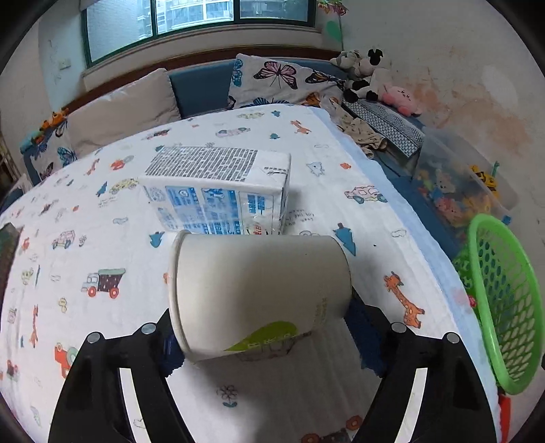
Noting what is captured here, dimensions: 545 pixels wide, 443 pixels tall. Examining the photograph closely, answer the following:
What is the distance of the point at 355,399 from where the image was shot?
9.4 centimetres

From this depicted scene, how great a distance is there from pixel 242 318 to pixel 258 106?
1.361ft

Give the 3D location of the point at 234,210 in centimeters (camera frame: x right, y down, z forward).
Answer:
(-2.4, -1.4, 13.7)

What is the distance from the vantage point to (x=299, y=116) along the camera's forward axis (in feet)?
1.11

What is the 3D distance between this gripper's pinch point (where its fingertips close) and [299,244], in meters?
0.04

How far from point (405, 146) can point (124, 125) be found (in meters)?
1.24

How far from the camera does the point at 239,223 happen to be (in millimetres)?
146

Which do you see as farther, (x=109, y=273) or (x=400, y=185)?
(x=400, y=185)

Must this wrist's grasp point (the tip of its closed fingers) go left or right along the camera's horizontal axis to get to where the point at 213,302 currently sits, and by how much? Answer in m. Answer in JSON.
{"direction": "left", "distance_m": 0.023}

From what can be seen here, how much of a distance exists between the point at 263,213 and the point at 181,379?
0.12 meters

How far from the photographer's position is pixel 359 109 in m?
0.90

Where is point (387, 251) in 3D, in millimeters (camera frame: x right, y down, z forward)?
(101, 17, 163)

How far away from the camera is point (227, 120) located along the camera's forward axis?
1.081ft

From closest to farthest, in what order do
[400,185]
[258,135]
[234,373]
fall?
[234,373] < [258,135] < [400,185]

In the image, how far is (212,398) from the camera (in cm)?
9.6

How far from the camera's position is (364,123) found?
2.743ft

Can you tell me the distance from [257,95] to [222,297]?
3.277 feet

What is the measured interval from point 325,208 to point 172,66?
4.474 feet

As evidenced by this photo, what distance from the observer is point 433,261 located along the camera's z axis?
0.503ft

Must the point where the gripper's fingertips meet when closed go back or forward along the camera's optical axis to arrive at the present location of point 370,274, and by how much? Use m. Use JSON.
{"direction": "forward", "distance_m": 0.020}

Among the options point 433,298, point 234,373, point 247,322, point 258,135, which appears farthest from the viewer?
point 258,135

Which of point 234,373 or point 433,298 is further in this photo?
point 433,298

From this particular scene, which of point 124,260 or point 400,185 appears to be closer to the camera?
point 124,260

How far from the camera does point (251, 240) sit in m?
0.10

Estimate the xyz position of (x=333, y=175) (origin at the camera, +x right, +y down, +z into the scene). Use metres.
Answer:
(0.070, -0.064, 0.226)

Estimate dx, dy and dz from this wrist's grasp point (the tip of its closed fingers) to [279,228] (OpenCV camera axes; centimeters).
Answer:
(0.6, -3.7, 1.6)

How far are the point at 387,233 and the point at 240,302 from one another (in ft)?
0.51
